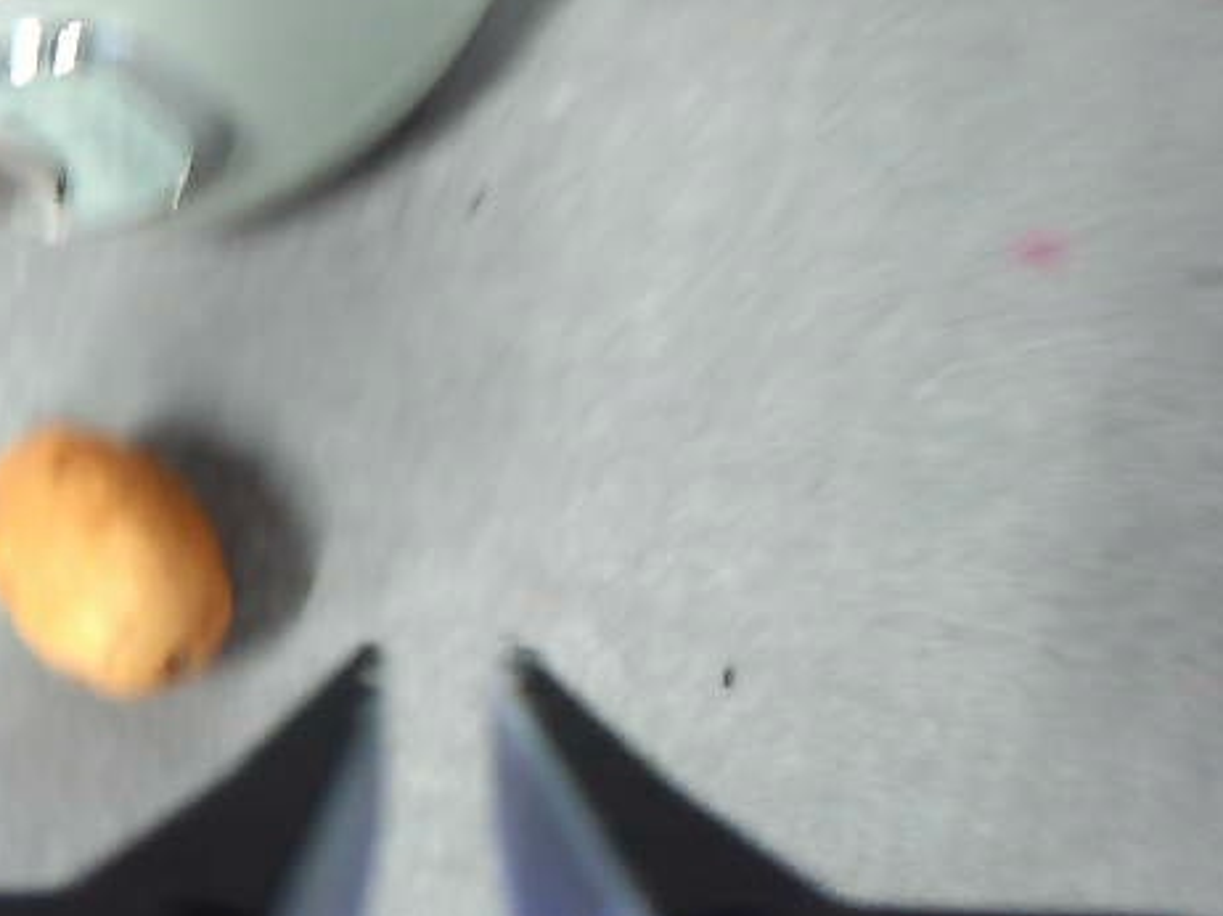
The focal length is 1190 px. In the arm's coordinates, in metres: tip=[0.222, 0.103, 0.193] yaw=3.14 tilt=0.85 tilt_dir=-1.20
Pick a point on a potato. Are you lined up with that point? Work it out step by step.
Potato: at (107, 573)
Where the gripper would land if it went straight down: (734, 820)
Error right in the image ≈ -0.156 m
Error up in the image ≈ 0.065 m
Image right, in the arm's axes = (cos(yaw), sin(yaw)) = (cos(3.14), sin(3.14)) = (-1.000, 0.002)
Image up, in the arm's axes = (-sin(yaw), cos(yaw)) = (-0.002, -1.000)
Move = error right × image right + error up × image up = -0.156 × (-1.000, 0.002) + 0.065 × (-0.002, -1.000) = (0.156, -0.065) m
Target = tip + move = (0.222, 0.103) + (0.156, -0.065) = (0.378, 0.038) m
Distance to move = √(0.156² + (-0.065)²) = 0.169 m
Lined up (within 0.02 m)? 0.169 ≥ 0.02, so no
